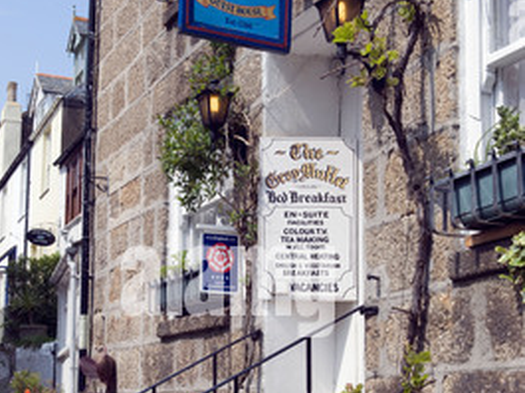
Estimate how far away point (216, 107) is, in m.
6.02
